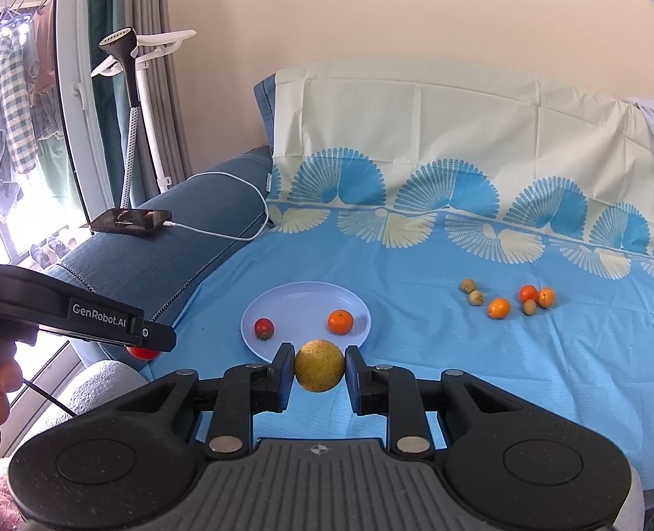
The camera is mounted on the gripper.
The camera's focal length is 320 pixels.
- pixel 357,296 observed depth: 51.8 cm
- pixel 525,124 distance from viewpoint: 63.4 cm
- pixel of the yellow-green round fruit: 319,365
